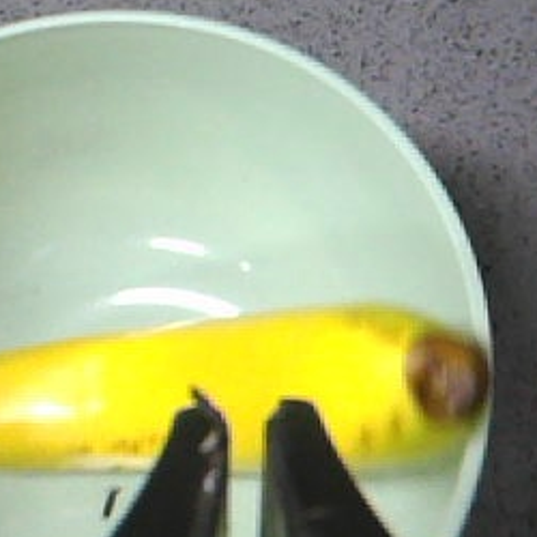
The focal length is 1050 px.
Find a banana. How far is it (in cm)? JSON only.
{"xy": [396, 383], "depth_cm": 20.6}
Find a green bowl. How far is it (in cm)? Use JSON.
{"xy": [89, 172], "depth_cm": 32.3}
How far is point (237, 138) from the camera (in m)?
0.30
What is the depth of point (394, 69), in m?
0.38
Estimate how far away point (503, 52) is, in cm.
37.7
